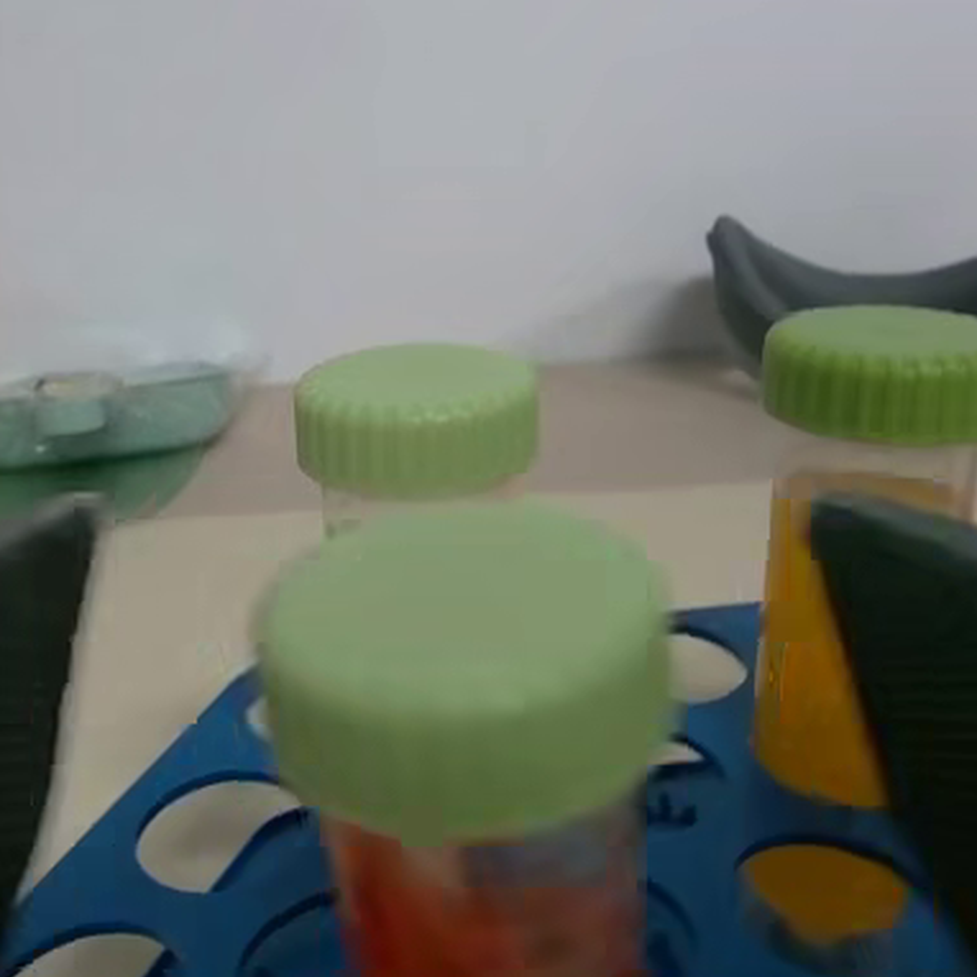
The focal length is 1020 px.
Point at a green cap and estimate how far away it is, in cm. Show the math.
Position in the image: (466, 656)
Endpoints: (267, 700), (665, 647)
Span in the image = sqrt((665 - 267)^2 + (700 - 647)^2) = 402 px
True span ≈ 3.2 cm
Distance from the camera = focal length * true span / span in the image = 1020 * 3.2 / 402 = 8.1 cm
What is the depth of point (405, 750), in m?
0.074
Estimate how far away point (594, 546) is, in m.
0.090
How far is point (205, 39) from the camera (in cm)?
52.7
